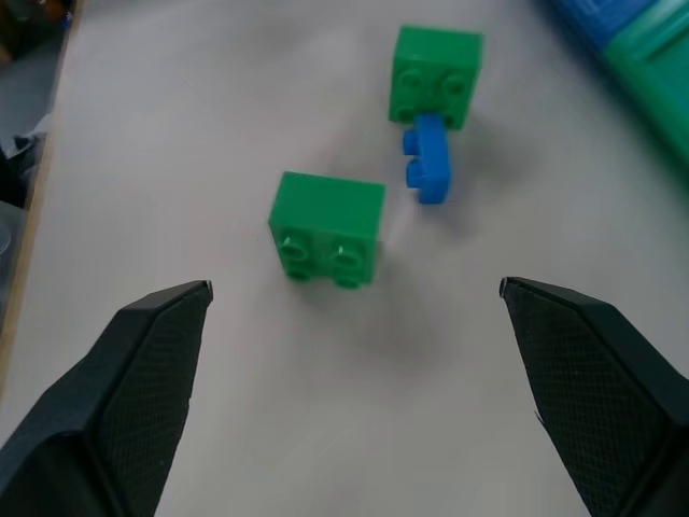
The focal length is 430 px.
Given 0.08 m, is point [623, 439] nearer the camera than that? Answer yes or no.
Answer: Yes.
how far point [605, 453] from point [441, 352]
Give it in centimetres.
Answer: A straight line from point [605, 453] to point [441, 352] would be 7.3 cm long.
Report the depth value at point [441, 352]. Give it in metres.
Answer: Looking through the camera, point [441, 352] is about 0.138 m away.
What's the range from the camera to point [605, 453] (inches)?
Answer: The depth of point [605, 453] is 2.6 in.
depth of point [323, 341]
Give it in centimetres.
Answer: The distance from the camera to point [323, 341] is 14.4 cm.
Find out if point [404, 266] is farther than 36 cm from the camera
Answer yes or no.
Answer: No.
